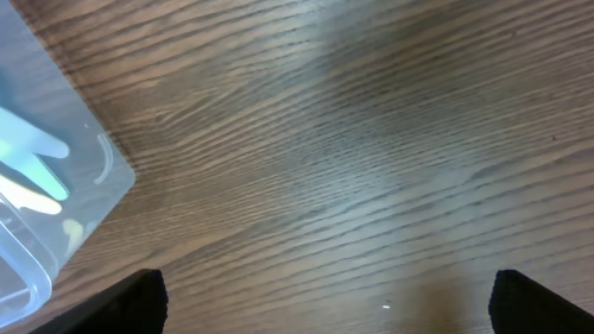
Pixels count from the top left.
How much distance separates the camera from the spot at (351,253) (millimetres)? Answer in a sentence.
From the lens, the spot at (351,253) is about 263 millimeters away.
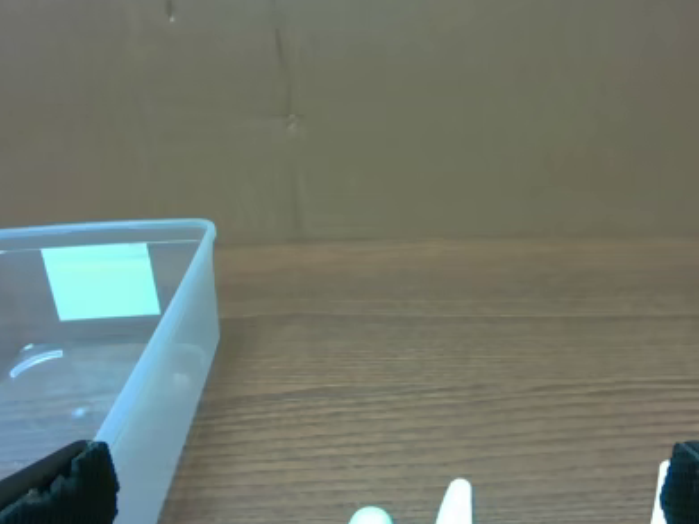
How much distance separates the camera from the spot at (524,492) (millimetres)? Answer in a sentence.
From the lens, the spot at (524,492) is about 315 millimeters away.
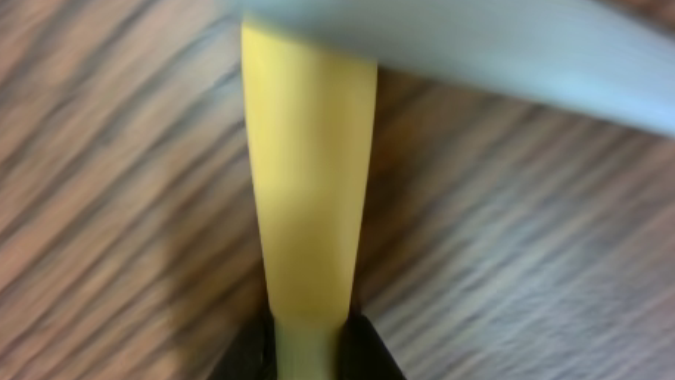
How much distance separates the camera from the spot at (624,326) (millimetres)? Answer in a sentence.
From the lens, the spot at (624,326) is about 99 millimeters away.
